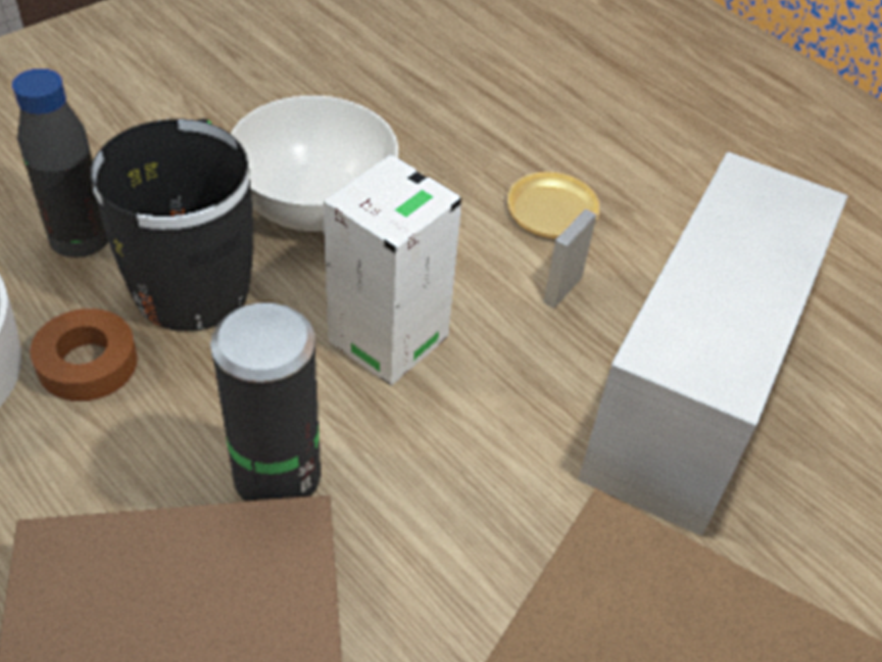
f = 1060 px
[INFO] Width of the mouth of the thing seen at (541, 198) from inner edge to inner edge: 69 millimetres
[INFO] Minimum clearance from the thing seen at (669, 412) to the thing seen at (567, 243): 66 millimetres
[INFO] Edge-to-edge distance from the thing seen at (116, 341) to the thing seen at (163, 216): 16 millimetres
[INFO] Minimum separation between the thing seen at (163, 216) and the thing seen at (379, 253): 59 millimetres
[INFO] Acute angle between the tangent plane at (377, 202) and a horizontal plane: 0°
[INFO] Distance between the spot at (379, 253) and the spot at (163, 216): 204 millimetres
